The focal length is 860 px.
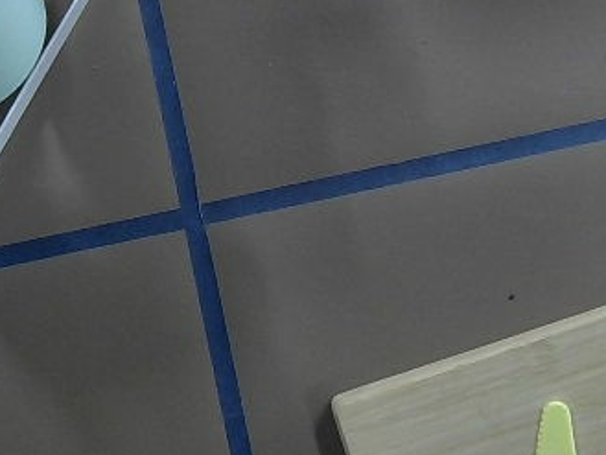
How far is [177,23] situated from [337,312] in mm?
155

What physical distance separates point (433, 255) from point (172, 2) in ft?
0.56

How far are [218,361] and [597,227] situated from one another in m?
0.19

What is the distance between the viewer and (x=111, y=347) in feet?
1.31

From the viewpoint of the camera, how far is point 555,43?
40.3 centimetres

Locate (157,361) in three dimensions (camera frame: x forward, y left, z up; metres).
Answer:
(0.399, 0.067, -0.062)

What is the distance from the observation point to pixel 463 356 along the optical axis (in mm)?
396

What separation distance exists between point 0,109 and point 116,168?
61mm

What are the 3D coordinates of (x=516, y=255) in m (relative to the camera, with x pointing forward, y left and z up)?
(0.403, -0.099, -0.012)

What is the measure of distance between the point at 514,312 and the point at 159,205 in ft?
0.56

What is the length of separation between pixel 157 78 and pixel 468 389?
20.1 cm

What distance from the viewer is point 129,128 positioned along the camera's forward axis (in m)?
0.40

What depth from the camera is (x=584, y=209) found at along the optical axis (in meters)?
0.40

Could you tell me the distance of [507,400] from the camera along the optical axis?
39.1 cm

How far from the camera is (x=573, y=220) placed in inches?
15.90

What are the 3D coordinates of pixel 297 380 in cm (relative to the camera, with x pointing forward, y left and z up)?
(40.1, 0.3, -7.0)

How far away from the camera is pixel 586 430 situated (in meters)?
0.39

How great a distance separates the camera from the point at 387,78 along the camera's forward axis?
40.1cm
